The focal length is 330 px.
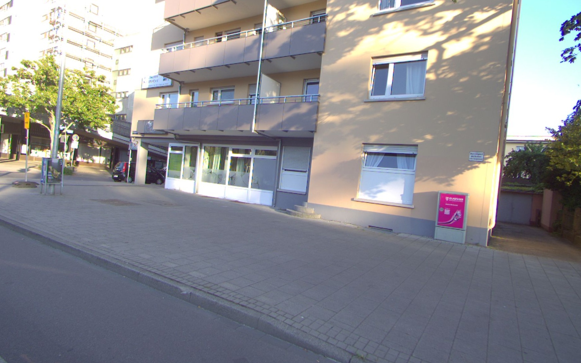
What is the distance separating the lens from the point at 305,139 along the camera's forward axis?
45.3 feet

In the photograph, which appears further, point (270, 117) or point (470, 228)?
point (270, 117)

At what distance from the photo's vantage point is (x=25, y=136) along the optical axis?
3997cm

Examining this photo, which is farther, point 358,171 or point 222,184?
point 222,184

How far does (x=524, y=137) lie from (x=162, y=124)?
57374 mm

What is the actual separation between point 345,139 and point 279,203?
4.49 m

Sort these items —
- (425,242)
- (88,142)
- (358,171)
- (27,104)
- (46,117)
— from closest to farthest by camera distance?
(425,242), (358,171), (27,104), (46,117), (88,142)

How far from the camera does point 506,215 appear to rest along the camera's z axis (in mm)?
25467

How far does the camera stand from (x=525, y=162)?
31.8 metres

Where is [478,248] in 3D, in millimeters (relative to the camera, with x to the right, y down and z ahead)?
(4846, 1677, 8618)

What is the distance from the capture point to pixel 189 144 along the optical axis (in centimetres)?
1803

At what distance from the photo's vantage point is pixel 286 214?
12.0 meters

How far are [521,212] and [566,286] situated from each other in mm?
22690

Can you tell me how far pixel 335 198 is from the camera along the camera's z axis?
1145 centimetres

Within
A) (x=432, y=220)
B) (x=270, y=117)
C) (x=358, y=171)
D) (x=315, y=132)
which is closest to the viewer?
(x=432, y=220)

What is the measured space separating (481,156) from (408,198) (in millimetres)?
2276

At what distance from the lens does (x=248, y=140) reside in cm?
1568

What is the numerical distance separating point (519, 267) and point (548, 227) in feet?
53.0

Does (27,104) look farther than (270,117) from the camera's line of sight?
Yes

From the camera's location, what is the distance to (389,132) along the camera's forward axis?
10.6 m

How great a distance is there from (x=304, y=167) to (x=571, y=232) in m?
13.6

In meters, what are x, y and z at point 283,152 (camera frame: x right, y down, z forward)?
(-0.31, -1.22, 14.49)

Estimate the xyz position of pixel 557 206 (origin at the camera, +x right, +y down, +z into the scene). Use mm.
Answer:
(15015, 1361, 18877)
